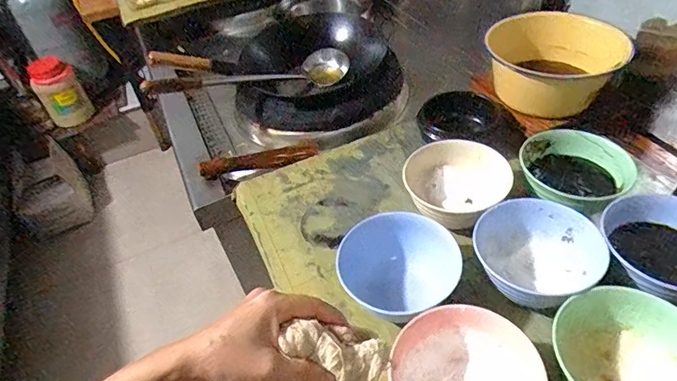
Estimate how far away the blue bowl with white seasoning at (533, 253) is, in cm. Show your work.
Edge pixels: (474, 252), (609, 252)
Physical size ~ 18.8 cm
Apparent size = 609 - 474 = 135 px
Focal length ~ 470 px
Distance = focal length * physical size / apparent size = 470 * 18.8 / 135 = 65.5 cm
